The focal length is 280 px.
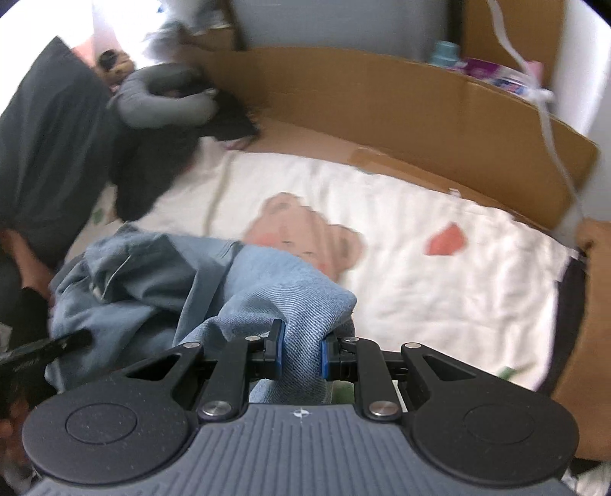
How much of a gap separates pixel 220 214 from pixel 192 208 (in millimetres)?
72

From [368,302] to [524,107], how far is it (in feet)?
1.286

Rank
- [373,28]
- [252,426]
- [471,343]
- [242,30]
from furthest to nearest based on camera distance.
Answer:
[242,30], [373,28], [471,343], [252,426]

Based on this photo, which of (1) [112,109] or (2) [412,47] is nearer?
(2) [412,47]

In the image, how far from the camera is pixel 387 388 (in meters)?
0.065

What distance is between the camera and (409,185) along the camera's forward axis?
0.501 m

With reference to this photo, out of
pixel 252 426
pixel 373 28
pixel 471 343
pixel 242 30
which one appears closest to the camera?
pixel 252 426

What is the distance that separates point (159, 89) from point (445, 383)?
2.900 feet

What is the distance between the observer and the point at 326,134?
64.2 cm

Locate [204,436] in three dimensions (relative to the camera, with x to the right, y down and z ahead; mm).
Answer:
(-20, 37, 48)

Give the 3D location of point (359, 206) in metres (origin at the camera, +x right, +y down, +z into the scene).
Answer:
(0.102, -0.093, 0.495)

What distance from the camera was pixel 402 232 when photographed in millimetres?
452

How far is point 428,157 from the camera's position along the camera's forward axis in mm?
504

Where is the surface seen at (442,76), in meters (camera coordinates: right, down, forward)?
(0.231, -0.299, 0.354)

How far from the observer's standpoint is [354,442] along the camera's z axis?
0.156 feet

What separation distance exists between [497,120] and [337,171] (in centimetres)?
32.6

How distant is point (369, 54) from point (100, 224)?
0.730 meters

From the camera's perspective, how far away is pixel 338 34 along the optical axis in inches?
17.56

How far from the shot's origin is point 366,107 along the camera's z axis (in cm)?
51.6

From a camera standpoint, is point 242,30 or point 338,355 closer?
point 338,355

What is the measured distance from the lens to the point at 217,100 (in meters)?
0.690

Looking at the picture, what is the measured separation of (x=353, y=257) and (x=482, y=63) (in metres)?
0.426

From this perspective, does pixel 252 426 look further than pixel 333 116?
No
